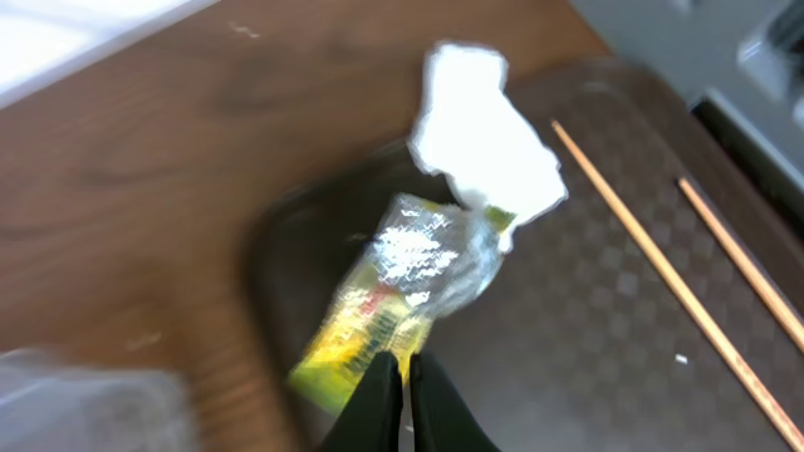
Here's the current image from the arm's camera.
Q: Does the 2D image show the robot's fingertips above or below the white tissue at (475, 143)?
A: Below.
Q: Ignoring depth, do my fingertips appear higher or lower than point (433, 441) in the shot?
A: Higher.
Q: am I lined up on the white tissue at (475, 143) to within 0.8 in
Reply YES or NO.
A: NO.
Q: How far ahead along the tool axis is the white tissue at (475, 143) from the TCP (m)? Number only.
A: 0.180
